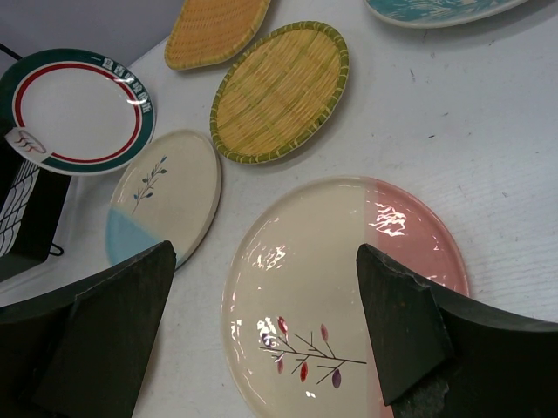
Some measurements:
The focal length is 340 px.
1. Find the distance between the surface at (37, 229) and the camera. Use inches.
20.5
2. Camera distance of the surface at (435, 295) in inches?
3.5
3. Estimate how far from the lens the surface at (366, 346) is. Use inches.
9.6
4. Tell me the distance from the viewpoint to the surface at (382, 386). Use inches.
4.6
5. please estimate depth for the surface at (350, 146)
Use inches.
12.5
6. Is the surface at (377, 320) nearer than 8.3 in to the camera or not?
yep
